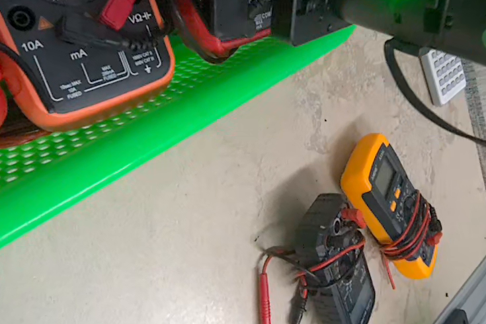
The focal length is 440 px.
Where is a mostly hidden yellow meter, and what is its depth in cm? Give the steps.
Location: (394, 207)
Endpoints: (354, 150), (433, 268)
Size in pixels = sqrt((433 - 354)**2 + (268 - 150)**2) = 142 px
Physical size ~ 14.0 cm
Depth = focal length * physical size / size in pixels = 440 * 14.0 / 142 = 43.4 cm
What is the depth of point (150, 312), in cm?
29.5
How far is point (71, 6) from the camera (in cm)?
20.0
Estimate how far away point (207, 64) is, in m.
0.261
